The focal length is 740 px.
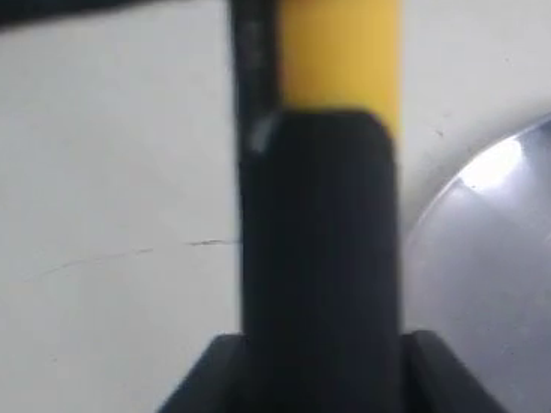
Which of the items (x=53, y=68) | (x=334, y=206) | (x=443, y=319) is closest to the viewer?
(x=334, y=206)

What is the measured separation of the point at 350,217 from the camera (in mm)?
86

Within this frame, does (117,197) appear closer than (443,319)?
No

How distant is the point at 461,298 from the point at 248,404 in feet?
0.800

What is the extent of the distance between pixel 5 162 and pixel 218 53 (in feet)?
0.673

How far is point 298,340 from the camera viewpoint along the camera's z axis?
87 mm

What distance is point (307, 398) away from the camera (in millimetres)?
87

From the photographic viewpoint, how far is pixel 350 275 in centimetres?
8.7

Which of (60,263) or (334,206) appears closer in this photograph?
(334,206)

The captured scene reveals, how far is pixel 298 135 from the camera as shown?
0.279 ft

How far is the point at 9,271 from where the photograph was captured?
1.744 ft

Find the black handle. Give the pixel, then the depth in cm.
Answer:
(319, 241), 8.6 cm

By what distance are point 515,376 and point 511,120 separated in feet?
0.461

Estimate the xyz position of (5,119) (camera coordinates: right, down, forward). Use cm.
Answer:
(-23.5, -7.7, 66.3)

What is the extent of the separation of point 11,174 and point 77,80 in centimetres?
9.8

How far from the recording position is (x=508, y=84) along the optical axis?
389 mm

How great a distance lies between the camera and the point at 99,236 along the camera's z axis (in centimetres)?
50.1

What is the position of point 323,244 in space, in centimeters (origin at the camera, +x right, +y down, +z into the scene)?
(0.6, 0.4, 8.6)
